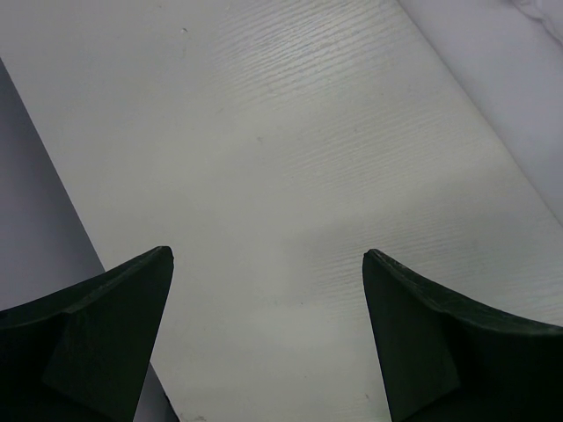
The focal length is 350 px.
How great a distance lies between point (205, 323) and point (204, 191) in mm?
138

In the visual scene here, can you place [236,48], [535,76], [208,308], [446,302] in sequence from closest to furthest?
1. [446,302]
2. [535,76]
3. [236,48]
4. [208,308]

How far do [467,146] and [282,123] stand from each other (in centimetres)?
13.5

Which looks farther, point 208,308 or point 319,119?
point 208,308

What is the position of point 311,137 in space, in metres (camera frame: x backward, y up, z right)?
(-0.268, 0.062, 0.026)

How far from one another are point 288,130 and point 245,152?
41 mm

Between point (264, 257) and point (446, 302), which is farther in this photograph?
point (264, 257)

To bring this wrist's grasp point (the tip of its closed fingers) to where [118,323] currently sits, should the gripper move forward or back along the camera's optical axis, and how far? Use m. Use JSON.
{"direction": "back", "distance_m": 0.049}

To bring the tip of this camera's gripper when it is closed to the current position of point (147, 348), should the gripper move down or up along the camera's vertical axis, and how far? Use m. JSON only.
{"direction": "down", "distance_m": 0.031}

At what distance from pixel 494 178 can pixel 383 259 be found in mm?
167

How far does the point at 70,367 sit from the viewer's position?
3.09 inches

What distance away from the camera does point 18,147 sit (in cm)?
36.7

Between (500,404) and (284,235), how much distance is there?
240mm

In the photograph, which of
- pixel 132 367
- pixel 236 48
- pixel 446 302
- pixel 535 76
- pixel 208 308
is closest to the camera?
pixel 446 302

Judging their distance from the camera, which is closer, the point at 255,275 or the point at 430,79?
the point at 430,79

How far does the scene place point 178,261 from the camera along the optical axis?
1.111 ft

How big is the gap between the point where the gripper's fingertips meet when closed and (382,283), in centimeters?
5.2

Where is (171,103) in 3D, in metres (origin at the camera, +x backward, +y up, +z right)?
(-0.295, 0.098, -0.092)

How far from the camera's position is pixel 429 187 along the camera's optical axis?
9.97 inches

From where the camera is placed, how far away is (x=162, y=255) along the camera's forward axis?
138mm

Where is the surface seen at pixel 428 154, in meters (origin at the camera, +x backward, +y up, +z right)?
(-0.247, 0.045, 0.109)

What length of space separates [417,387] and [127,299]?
0.287ft

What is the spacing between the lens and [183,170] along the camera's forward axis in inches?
12.17

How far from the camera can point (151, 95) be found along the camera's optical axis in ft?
0.978

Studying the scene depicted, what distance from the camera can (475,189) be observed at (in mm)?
245

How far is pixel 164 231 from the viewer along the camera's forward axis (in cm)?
33.4

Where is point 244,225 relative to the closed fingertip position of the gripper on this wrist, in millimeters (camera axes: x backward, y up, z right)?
(-157, 9, -24)
